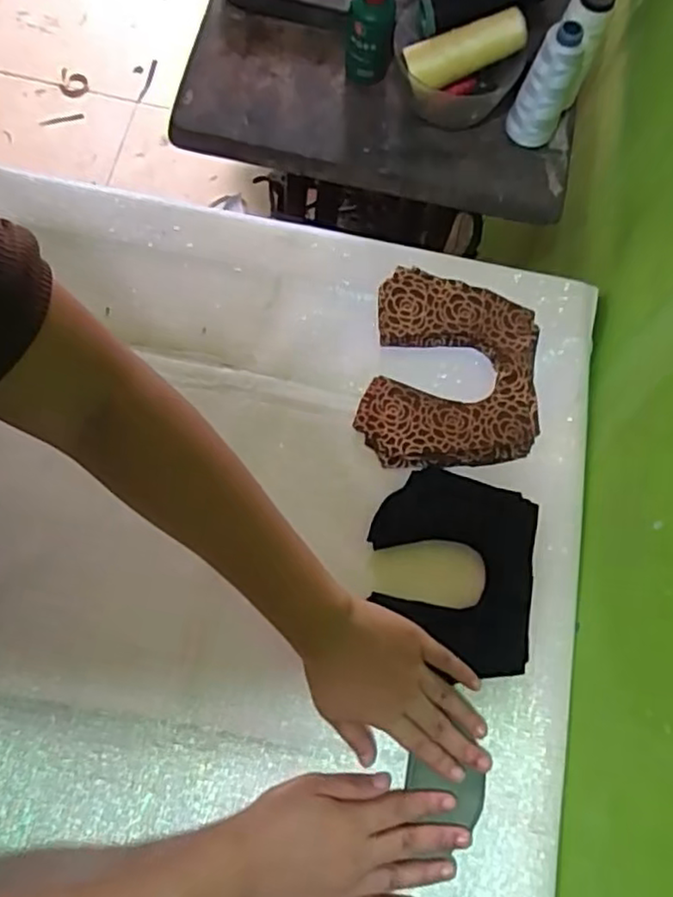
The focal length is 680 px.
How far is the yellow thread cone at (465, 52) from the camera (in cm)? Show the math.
Endpoints: (407, 74), (527, 29)
Real span ≈ 11.9 cm
Apparent span = √((527 − 407)² + (74 − 29)²) = 128 px
Distance from the camera = focal length × real span / apparent span = 680 × 11.9 / 128 = 63.2 cm
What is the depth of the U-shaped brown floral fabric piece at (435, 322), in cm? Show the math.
Endpoints: (415, 267), (415, 467)
Real span ≈ 16.7 cm
Apparent span = 467 − 267 = 200 px
Distance from the camera = focal length × real span / apparent span = 680 × 16.7 / 200 = 56.8 cm
